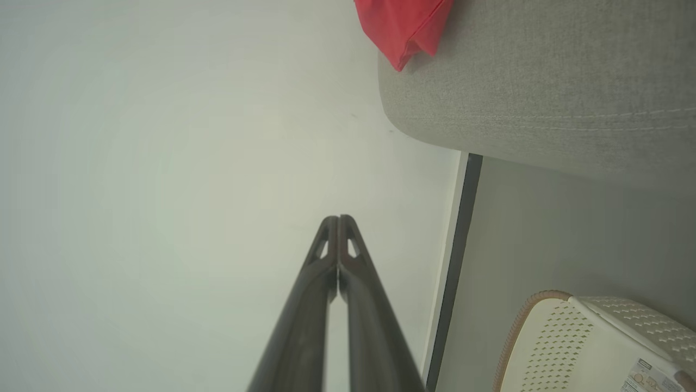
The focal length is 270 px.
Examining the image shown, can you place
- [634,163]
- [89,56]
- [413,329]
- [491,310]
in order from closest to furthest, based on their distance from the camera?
1. [634,163]
2. [89,56]
3. [491,310]
4. [413,329]

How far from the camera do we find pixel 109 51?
1.575 feet

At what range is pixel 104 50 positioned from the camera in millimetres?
478

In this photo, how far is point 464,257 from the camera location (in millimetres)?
741

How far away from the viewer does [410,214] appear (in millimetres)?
720

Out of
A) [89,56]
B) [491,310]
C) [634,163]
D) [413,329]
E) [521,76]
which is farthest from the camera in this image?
[413,329]

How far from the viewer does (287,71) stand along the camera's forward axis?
55.2cm

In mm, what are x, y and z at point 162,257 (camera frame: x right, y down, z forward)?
(-442, 96, 624)

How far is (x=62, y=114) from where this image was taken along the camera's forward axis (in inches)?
19.53

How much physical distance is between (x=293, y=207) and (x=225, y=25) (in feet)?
1.279

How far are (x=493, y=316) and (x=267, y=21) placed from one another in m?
0.816

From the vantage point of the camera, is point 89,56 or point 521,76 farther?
point 89,56

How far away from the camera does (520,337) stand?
17.27 inches

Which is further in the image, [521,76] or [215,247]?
[215,247]

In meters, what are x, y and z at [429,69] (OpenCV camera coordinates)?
(0.087, -0.161, 0.289)

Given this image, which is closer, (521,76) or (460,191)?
(521,76)

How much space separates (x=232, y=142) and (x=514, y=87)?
1.759 feet

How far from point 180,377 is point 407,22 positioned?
967 mm

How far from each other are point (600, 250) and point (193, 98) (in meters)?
0.788

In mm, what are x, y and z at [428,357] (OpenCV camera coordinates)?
(265, 471, 891)

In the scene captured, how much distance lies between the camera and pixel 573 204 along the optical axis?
459 mm

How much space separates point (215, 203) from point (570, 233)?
2.355ft

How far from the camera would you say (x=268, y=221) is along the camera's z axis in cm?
64.7
